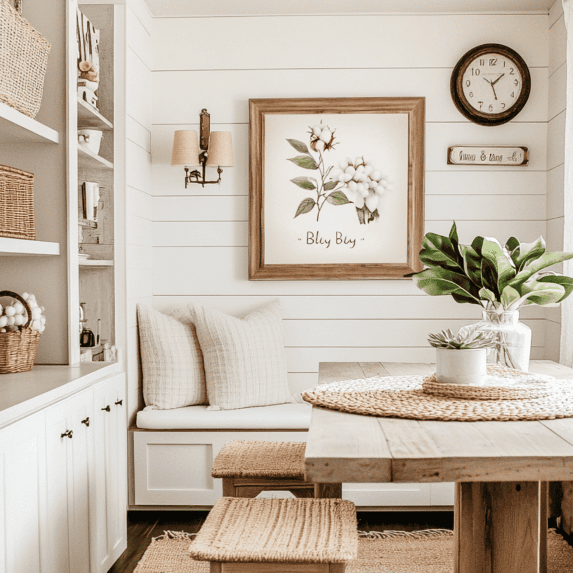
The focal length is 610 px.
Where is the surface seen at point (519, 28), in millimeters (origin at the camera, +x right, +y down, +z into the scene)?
(1195, -1328, 3115)

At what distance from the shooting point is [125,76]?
8.83ft

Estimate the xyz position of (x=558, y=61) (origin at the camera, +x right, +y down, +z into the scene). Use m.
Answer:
(1.34, -1.10, 2.97)

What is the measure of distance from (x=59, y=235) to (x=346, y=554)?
56.8 inches

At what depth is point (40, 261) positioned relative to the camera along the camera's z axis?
2.11 meters

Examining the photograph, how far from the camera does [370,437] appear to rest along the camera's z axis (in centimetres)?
119

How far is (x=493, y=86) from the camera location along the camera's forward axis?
3.10 m

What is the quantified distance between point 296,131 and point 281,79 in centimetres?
28

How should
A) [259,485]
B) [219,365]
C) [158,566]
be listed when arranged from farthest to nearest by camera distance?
1. [219,365]
2. [158,566]
3. [259,485]

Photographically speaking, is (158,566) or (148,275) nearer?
(158,566)

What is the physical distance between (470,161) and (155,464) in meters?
2.16

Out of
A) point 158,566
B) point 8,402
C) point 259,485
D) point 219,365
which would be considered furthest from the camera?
point 219,365

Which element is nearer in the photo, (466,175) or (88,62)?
(88,62)

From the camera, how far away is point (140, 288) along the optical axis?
296 cm

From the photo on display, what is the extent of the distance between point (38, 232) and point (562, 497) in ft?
7.89

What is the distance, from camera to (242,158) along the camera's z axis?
10.4 ft

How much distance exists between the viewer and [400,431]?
48.8 inches

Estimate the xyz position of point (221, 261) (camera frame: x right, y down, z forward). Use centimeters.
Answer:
(-34, -13, 318)

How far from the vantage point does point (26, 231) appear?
1.89 m

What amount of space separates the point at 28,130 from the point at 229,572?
1.41 m

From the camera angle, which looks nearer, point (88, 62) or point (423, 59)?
point (88, 62)

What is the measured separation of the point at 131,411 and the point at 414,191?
70.0 inches

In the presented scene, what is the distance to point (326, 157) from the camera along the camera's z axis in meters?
3.14
